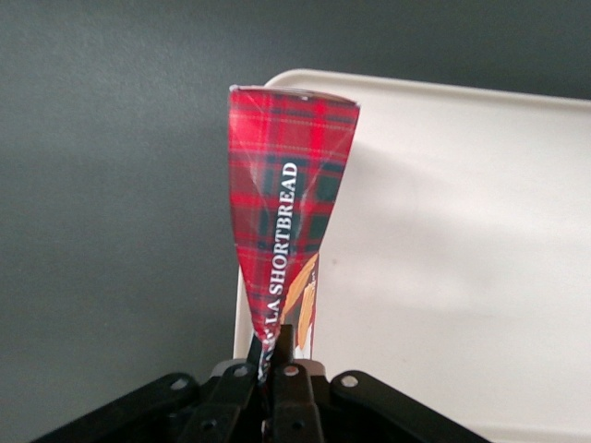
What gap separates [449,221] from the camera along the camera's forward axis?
0.255 m

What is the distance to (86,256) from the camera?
258 mm

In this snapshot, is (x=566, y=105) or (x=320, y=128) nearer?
(x=320, y=128)

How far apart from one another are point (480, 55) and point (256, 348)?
23.2 centimetres

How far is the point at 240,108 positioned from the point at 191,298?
7.72 inches

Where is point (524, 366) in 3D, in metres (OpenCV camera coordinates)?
(0.177, 0.110, 0.279)

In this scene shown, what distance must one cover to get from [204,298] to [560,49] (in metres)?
0.297

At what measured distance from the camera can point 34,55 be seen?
232 millimetres

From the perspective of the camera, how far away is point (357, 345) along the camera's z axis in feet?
0.895

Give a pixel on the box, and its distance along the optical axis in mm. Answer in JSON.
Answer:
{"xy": [287, 197], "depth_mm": 104}

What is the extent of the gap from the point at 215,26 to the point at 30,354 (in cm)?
27.7

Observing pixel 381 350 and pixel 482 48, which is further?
pixel 381 350

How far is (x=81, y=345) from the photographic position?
0.892ft

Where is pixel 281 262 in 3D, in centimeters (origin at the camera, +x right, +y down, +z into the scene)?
(-0.5, 1.1, 10.8)

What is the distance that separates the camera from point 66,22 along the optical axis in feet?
0.748

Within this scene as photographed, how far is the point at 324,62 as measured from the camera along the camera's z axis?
9.22 inches

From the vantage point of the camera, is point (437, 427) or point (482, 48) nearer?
point (437, 427)

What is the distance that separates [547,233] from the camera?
0.258m
